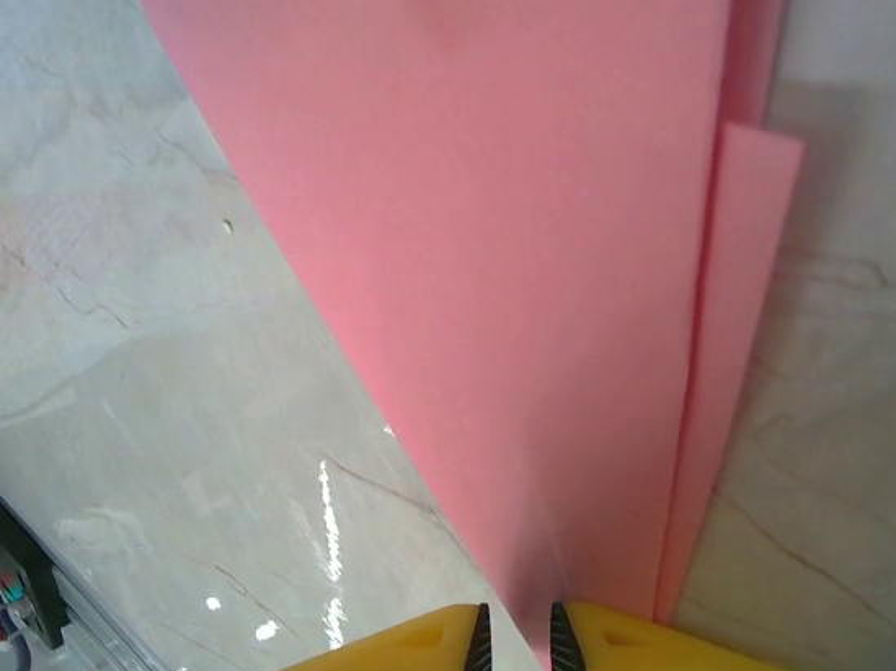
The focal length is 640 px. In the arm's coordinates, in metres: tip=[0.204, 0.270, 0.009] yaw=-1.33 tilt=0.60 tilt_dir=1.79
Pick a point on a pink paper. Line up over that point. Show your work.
Pink paper: pixel (756, 175)
Where the gripper would land: (537, 622)
Gap right in the image ≈ 0.023 m
Gap up in the image ≈ 0.065 m
Image right, in the arm's axes = (cos(yaw), sin(yaw)) = (cos(-1.33), sin(-1.33)) = (0.238, -0.971)
Image up, in the arm's axes = (-sin(yaw), cos(yaw)) = (0.971, 0.238)
Move = gap right × image right + gap up × image up = 0.023 × (0.238, -0.971) + 0.065 × (0.971, 0.238) = (0.069, -0.007) m
Target = tip + move = (0.204, 0.270) + (0.069, -0.007) = (0.273, 0.263) m
Length of the move = √(0.069² + (-0.007)²) = 0.069 m
Lined up before the move (within 0.02 m)? 0.069 ≥ 0.02, so no
